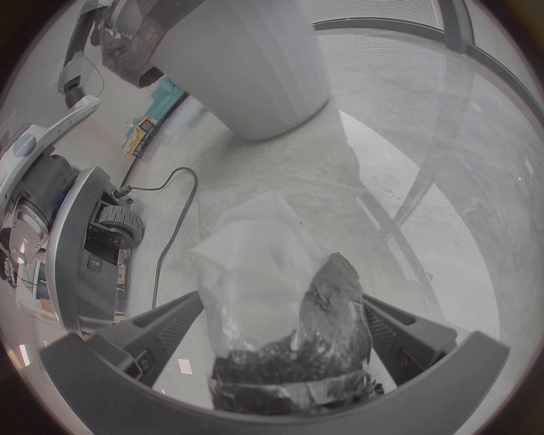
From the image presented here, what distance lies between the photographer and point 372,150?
0.401 feet

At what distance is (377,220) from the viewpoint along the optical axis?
102 millimetres

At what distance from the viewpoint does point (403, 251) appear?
0.277 ft

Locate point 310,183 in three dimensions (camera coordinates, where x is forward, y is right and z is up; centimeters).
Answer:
(14.5, 4.0, 3.5)

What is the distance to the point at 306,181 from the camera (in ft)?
0.487

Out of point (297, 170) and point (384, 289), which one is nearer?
point (384, 289)

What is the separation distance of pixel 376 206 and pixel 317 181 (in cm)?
6.1

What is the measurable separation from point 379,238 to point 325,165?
8.9cm

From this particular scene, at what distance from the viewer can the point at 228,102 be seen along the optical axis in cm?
14.2

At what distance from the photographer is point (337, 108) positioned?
0.163 meters

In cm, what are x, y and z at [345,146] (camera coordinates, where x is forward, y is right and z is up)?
(13.9, 8.0, 7.7)

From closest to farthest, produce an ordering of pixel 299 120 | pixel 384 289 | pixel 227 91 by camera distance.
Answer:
pixel 384 289
pixel 227 91
pixel 299 120

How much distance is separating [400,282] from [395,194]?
2.78 inches

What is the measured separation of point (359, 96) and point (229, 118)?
18.8 cm

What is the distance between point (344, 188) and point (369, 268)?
7.3 centimetres

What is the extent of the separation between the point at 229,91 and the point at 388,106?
192 mm

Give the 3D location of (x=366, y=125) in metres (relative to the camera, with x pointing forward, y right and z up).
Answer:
(0.134, 0.110, 0.107)

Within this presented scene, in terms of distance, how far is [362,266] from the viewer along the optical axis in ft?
0.315

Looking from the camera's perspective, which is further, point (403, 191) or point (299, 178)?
point (299, 178)

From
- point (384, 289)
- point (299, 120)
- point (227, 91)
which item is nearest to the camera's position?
point (384, 289)

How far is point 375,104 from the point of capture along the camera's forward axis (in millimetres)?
134

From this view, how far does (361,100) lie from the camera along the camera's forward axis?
0.148 m

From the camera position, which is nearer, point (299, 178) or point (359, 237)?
point (359, 237)
